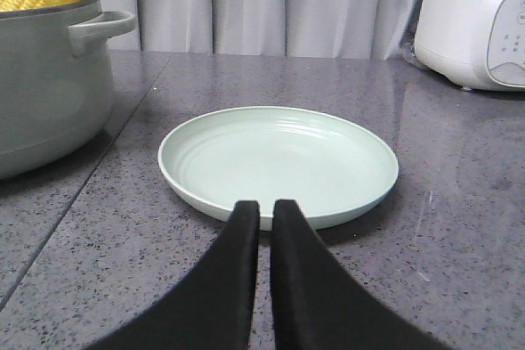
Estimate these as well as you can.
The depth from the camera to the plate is 41.1 cm.
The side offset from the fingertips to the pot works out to 16.1 cm left.
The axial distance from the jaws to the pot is 22.5 cm.
